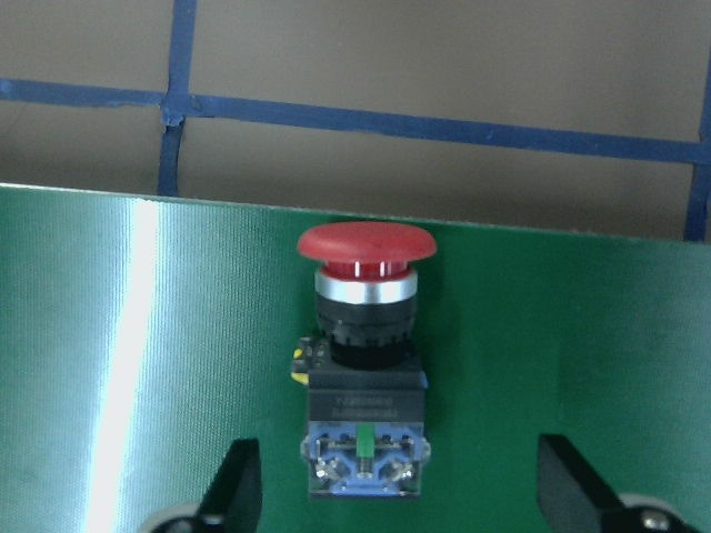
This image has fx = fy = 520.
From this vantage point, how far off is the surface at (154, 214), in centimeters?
about 17.0 cm
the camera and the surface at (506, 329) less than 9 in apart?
yes
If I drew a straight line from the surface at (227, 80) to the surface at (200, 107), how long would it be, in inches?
about 0.7 in
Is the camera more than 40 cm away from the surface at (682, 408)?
no
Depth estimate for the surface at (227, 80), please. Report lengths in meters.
about 0.234 m
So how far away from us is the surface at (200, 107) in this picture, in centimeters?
about 23.4 cm
